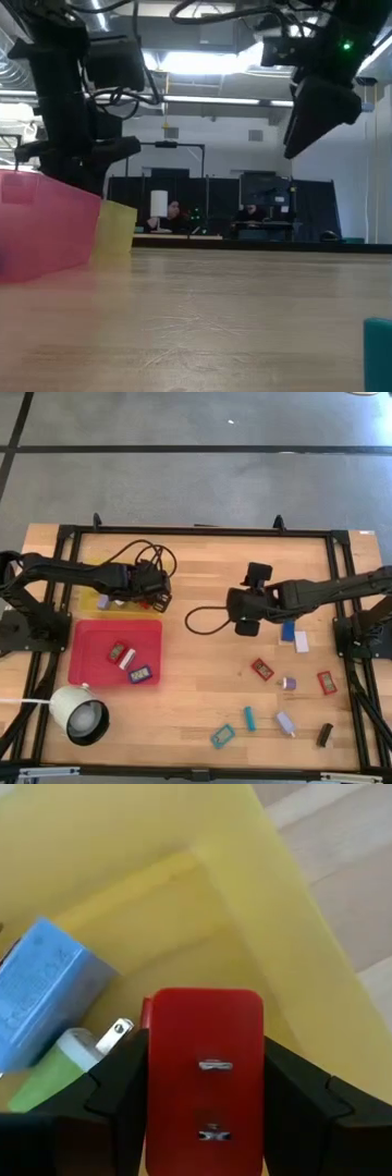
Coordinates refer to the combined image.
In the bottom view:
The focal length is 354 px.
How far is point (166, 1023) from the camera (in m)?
0.086
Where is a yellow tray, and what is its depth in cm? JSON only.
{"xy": [137, 849], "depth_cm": 18.1}
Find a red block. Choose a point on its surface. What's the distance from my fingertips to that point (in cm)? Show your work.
Where the fingertips would meet: at (195, 1045), depth ~ 11.0 cm
Red block: at (205, 1073), depth ~ 8.4 cm
Ahead = object depth - fingertip depth = 8.4 - 11.0 = -2.6 cm
Right of the fingertips ~ 0.0 cm
Down from the fingertips ~ 0.2 cm
Total distance = sqrt(ahead**2 + right**2 + down**2) = sqrt((-2.6)**2 + 0.0**2 + 0.2**2) = 2.6 cm
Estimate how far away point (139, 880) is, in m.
0.179
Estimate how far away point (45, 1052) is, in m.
0.146
